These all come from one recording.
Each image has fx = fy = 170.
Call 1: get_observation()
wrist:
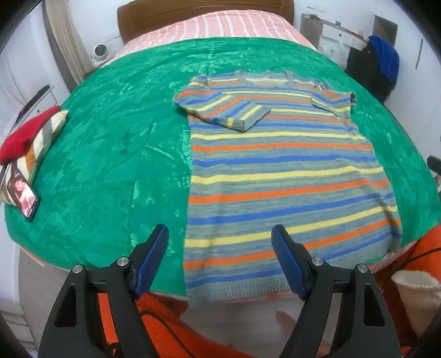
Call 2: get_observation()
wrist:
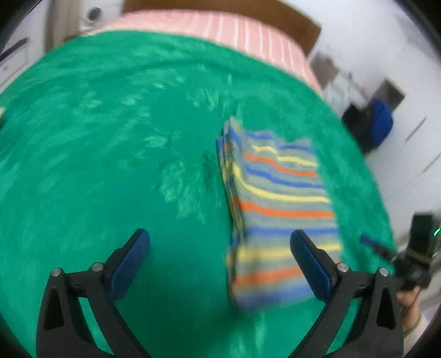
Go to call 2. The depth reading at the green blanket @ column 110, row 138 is 181 mm.
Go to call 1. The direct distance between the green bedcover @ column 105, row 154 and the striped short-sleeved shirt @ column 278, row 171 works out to 318 mm.
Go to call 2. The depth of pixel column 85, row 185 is 143 mm.
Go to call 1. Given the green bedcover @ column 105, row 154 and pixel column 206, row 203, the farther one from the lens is the green bedcover @ column 105, row 154.
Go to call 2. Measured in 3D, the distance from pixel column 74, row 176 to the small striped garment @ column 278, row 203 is 256 mm.
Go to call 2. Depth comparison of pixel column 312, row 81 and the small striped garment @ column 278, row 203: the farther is pixel column 312, row 81.
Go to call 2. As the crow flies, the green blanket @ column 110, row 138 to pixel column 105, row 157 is 32 mm.
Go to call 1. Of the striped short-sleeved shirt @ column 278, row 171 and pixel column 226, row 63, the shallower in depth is the striped short-sleeved shirt @ column 278, row 171.
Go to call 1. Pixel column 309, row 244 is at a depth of 179 mm.
